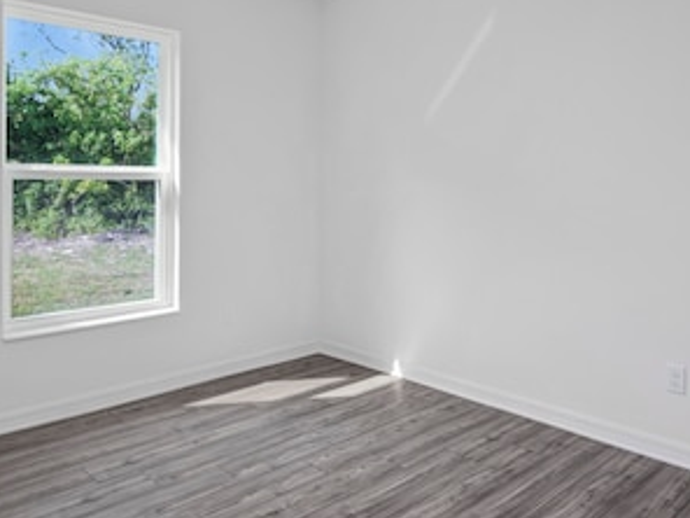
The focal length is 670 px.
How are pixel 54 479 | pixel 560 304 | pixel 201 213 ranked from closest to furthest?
pixel 54 479 → pixel 560 304 → pixel 201 213

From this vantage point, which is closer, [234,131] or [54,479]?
[54,479]

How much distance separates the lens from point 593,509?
2657mm

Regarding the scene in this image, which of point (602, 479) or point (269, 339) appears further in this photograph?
point (269, 339)

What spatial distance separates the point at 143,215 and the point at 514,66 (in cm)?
222

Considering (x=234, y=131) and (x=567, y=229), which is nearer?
(x=567, y=229)

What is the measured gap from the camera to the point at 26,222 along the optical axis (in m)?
3.35

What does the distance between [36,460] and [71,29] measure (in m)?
2.09

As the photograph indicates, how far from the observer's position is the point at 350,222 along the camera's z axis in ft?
14.6

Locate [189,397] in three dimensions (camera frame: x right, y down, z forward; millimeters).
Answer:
(-857, 748, 3832)

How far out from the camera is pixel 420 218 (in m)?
4.02

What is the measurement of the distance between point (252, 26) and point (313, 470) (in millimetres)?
2648

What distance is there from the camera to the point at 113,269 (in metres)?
3.73

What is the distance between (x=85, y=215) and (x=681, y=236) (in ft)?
9.63

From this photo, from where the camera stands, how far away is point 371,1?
13.6 ft

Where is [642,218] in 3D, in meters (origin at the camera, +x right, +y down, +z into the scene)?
(1.36, -0.20, 3.05)

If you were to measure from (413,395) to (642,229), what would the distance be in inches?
61.9

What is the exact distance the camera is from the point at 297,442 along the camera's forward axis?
3.25m

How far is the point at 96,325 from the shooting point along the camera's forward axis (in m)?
3.58

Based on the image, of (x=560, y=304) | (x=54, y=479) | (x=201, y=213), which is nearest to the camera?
(x=54, y=479)

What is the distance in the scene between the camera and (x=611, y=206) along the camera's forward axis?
10.3ft

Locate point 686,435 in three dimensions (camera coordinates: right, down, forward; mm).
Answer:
(1486, 748, 3007)

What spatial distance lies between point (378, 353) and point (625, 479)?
178cm
